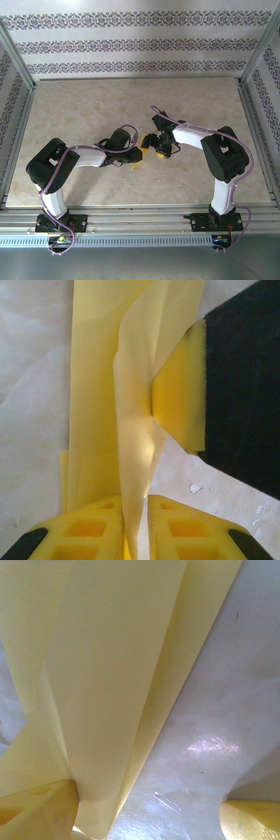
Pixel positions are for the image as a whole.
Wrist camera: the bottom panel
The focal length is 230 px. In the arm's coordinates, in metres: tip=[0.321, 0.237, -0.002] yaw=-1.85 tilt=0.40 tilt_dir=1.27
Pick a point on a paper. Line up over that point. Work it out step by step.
Paper: at (111, 666)
Spot straight below the gripper: (171, 791)
Gap right in the picture ≈ -0.016 m
Gap up in the picture ≈ 0.053 m
Picture right, in the arm's axes = (cos(yaw), sin(yaw)) = (cos(-1.85), sin(-1.85)) = (-0.276, -0.961)
Picture up, in the arm's axes = (-sin(yaw), cos(yaw)) = (0.961, -0.276)
Move = gap right · picture right + gap up · picture up = -0.016 · (-0.276, -0.961) + 0.053 · (0.961, -0.276) = (0.055, 0.001) m
Target = tip + move = (0.321, 0.237) + (0.055, 0.001) = (0.376, 0.238) m
Distance to move = √(0.055² + 0.001²) = 0.055 m
Lined up already (within 0.02 m)? 0.055 ≥ 0.02, so no
